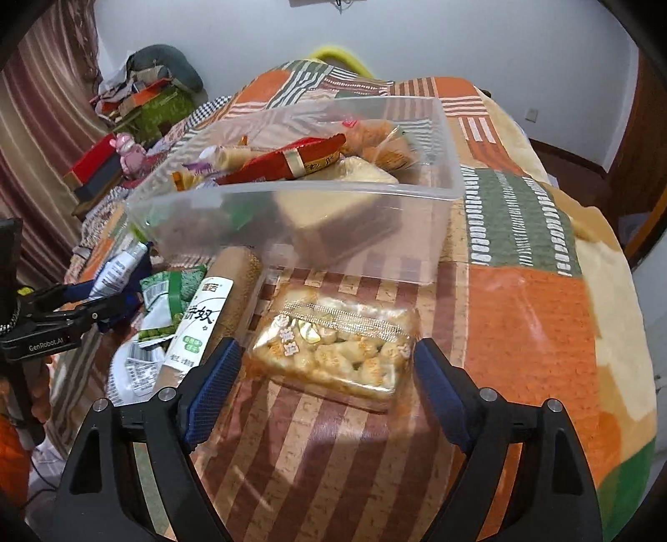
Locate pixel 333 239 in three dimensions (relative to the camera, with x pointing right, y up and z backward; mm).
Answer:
(4, 20, -138)

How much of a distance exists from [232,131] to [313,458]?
1.015 ft

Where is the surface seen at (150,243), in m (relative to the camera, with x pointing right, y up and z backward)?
(-0.158, 0.030, -0.192)

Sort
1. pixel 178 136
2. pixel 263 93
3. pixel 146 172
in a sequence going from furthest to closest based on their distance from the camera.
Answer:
pixel 178 136
pixel 146 172
pixel 263 93

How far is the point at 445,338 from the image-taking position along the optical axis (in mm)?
126

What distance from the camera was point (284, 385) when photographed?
4.87 inches

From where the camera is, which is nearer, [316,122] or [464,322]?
[464,322]

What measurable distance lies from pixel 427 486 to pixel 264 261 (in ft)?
0.559

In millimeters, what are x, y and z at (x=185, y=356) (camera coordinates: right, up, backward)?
(-69, -39, -109)

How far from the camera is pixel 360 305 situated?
0.389 ft

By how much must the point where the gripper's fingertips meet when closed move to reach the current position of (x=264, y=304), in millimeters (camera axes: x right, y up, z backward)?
(-41, 19, -35)

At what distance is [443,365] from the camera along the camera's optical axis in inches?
3.33

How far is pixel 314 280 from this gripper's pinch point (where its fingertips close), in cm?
5.2

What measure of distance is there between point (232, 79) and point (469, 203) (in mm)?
1711

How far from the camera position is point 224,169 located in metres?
0.181

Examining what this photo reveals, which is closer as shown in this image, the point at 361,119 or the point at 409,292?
the point at 409,292

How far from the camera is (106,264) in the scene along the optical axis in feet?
0.583

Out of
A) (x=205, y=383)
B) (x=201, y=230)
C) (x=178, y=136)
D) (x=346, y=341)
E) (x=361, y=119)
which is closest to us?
(x=205, y=383)

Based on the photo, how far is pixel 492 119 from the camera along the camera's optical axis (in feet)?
1.129

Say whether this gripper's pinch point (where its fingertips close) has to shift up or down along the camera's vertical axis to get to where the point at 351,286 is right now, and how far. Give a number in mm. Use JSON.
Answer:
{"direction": "up", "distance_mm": 31}

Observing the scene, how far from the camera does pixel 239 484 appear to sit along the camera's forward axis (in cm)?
9.2

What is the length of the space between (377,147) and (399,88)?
1.556ft

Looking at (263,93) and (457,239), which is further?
(263,93)

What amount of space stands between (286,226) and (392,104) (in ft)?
0.508

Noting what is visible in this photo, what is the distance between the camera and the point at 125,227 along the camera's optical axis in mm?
264

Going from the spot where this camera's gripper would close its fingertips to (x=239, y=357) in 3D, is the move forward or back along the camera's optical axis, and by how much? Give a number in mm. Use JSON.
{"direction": "back", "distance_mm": 22}

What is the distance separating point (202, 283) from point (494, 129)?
490 mm
